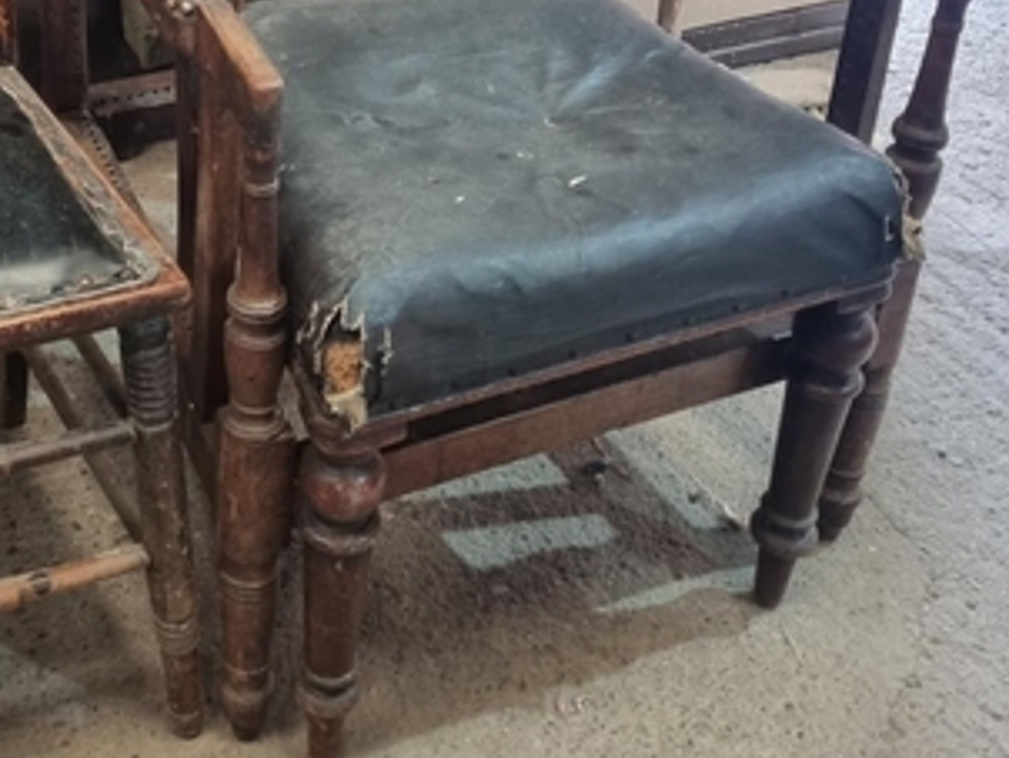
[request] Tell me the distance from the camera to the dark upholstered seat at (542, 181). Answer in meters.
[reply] Around 1.86m.
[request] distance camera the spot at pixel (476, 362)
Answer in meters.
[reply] Around 1.81m.
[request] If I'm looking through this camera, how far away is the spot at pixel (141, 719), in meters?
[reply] Around 2.04m.
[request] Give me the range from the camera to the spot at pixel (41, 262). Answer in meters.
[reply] Around 1.79m.
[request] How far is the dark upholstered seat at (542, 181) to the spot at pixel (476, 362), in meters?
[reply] Around 0.15m.
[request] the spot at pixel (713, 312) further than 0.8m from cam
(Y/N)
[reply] Y.
